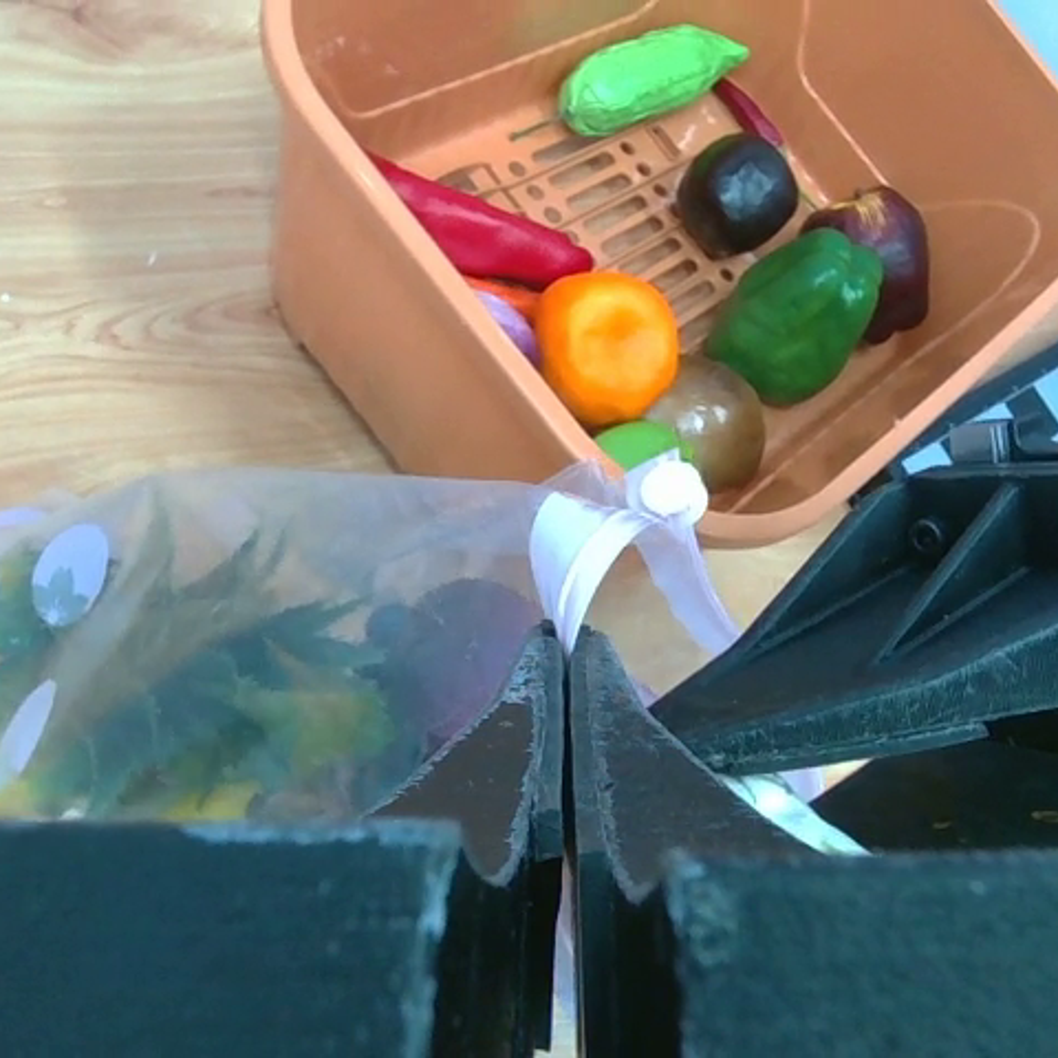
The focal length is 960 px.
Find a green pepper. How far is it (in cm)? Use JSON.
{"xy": [799, 309], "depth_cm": 47.4}
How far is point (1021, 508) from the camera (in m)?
0.15
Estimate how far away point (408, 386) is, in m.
0.37
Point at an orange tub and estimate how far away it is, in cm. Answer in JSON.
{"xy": [909, 98], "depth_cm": 53.9}
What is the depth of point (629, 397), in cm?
43.2
